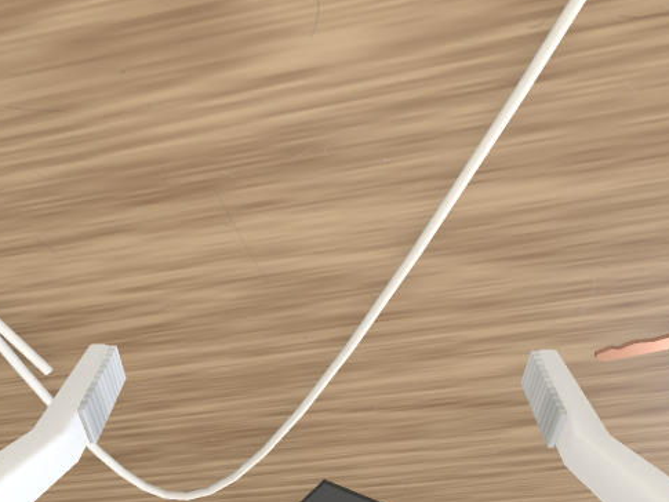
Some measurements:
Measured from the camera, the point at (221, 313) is 0.20 meters away.
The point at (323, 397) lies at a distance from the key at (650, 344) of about 0.13 meters.
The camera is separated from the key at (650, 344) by 0.20 meters.
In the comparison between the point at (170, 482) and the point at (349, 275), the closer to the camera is the point at (349, 275).
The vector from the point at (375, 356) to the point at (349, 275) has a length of 0.04 meters.
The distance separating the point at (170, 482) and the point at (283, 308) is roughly 0.13 meters.
